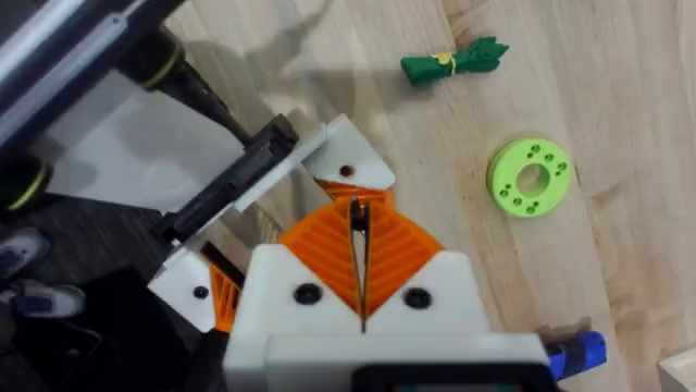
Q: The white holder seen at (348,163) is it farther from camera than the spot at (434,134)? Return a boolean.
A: False
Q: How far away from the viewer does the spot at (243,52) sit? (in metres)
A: I'd estimate 0.396 m.
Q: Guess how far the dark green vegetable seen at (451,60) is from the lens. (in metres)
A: About 0.390 m from the camera.
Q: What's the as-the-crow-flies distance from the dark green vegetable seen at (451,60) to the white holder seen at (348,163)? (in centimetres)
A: Roughly 20.5 cm.
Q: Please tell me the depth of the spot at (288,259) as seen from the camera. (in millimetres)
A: The depth is 153 mm.
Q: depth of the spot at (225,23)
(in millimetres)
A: 388 mm or so.
